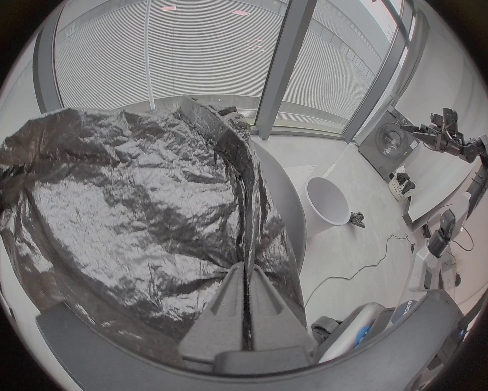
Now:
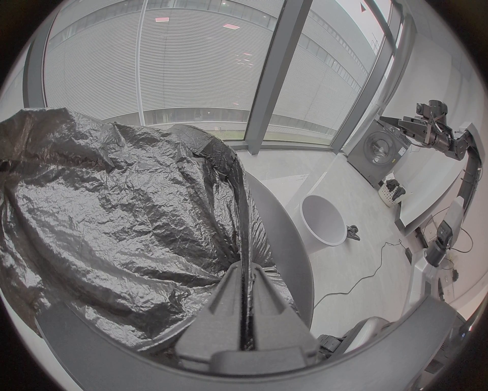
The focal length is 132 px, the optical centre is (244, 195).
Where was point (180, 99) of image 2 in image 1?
[192, 86]
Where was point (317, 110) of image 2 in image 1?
[328, 97]
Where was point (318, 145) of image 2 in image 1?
[329, 133]
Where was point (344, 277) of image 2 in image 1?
[347, 262]
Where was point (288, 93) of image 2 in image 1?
[299, 80]
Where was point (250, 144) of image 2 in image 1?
[260, 129]
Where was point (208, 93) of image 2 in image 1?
[219, 80]
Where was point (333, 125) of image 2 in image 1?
[347, 114]
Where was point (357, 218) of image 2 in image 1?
[364, 207]
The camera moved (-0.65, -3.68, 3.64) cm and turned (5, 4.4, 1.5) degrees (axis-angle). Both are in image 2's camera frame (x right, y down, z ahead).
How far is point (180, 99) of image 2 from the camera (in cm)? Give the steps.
Same point in image 1: (192, 86)
Lens distortion: too large to triangulate
Depth: about 62.5 cm
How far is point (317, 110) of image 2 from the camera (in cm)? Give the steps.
Same point in image 1: (328, 97)
Lens distortion: too large to triangulate
Depth: about 109.2 cm
